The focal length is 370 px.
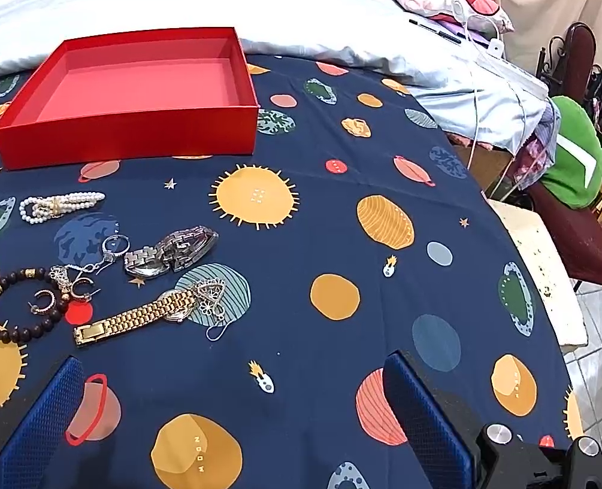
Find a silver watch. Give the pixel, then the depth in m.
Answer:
[172, 249], 0.229 m

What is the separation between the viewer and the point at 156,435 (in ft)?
0.543

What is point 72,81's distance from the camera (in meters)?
0.381

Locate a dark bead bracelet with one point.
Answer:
(26, 334)

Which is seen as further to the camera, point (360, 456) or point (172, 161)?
point (172, 161)

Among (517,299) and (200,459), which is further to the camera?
(517,299)

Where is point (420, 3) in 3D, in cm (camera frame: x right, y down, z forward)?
(35.7, -64.6, 82.2)

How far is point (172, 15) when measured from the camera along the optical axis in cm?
49.4

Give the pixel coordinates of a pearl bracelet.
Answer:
(60, 207)

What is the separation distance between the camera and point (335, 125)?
1.272 ft

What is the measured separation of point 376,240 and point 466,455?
22.6cm

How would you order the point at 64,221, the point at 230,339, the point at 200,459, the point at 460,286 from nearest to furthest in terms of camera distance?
the point at 200,459 → the point at 230,339 → the point at 64,221 → the point at 460,286

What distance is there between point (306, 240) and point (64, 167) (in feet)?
0.730

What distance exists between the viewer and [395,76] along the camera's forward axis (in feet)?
1.776

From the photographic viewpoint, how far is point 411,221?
0.311 m

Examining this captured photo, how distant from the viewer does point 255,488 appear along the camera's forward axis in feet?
0.521

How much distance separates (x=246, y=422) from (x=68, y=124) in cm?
26.3

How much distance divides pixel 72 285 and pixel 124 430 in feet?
0.339

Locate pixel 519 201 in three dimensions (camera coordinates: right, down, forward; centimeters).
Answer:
(65.1, -12.7, 95.4)

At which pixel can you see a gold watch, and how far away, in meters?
(142, 318), 0.205 meters

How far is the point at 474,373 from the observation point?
0.745 feet

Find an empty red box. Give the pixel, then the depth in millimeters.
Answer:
(136, 98), 365 millimeters
